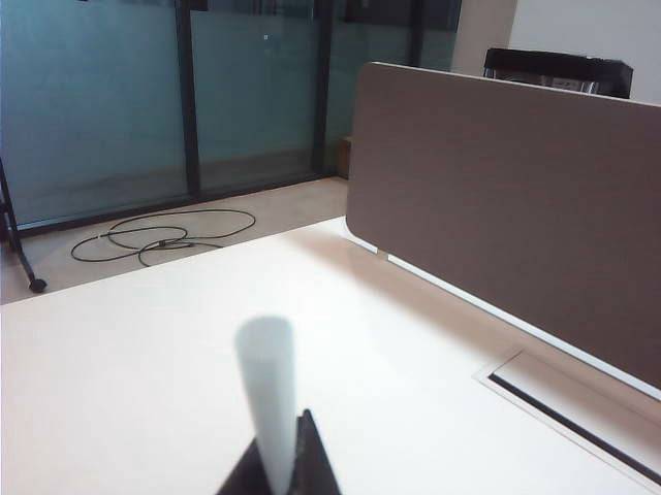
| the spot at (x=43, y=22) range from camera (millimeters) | 2092 |
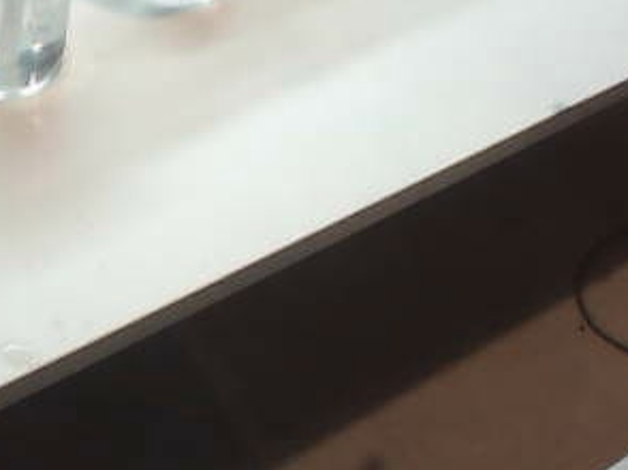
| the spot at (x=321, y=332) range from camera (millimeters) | 1325 |
